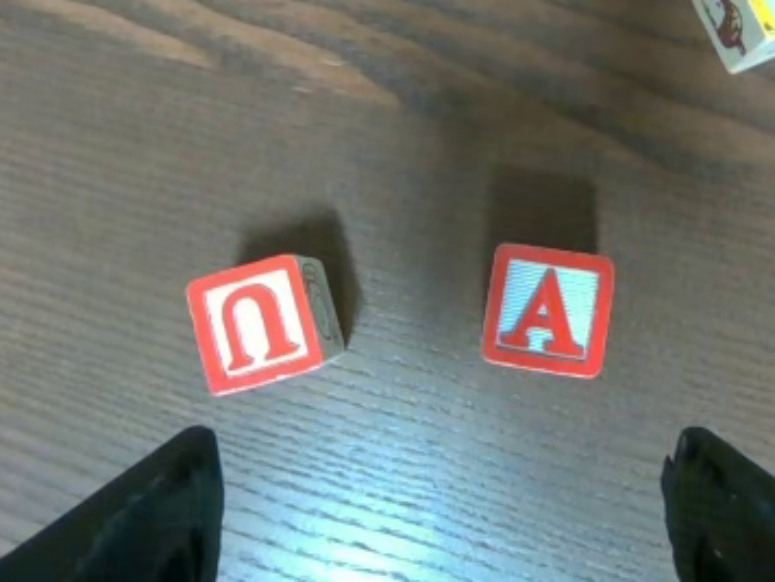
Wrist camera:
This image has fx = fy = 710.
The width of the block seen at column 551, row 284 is 2.9 centimetres.
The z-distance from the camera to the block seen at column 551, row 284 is 17.6 centimetres.
